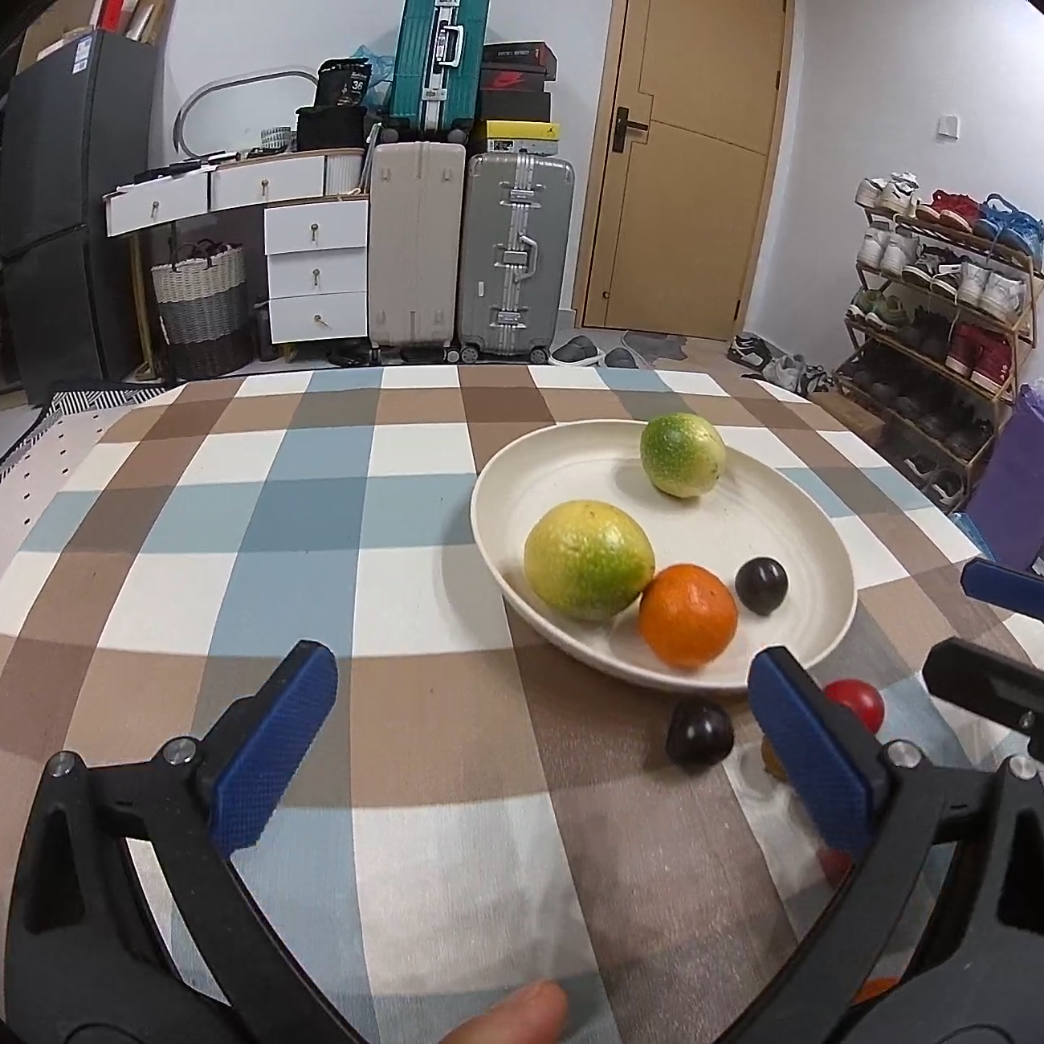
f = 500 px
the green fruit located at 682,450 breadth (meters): 0.049
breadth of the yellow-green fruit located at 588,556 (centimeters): 4.7
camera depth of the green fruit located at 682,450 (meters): 0.264
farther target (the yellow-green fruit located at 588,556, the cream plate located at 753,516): cream plate
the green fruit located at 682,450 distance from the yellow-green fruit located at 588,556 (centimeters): 11.5
